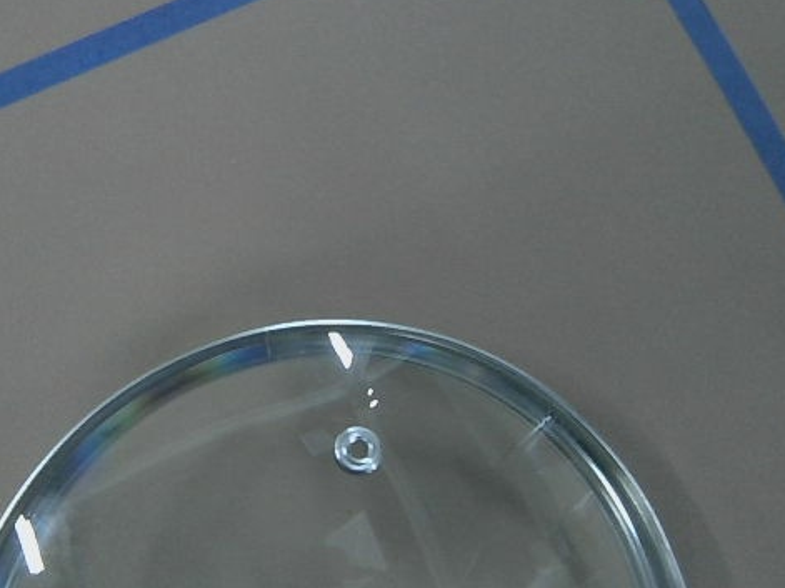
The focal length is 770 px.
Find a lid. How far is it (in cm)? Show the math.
Pixel: (330, 508)
Endpoints: (9, 508), (649, 508)
Size in the image = 649 - 9 = 640 px
Actual size ≈ 16.4 cm
Distance from the camera = focal length · actual size / size in the image = 770 · 16.4 / 640 = 19.7 cm
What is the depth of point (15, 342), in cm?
21.8
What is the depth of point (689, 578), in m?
0.22
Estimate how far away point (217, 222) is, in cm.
22.5
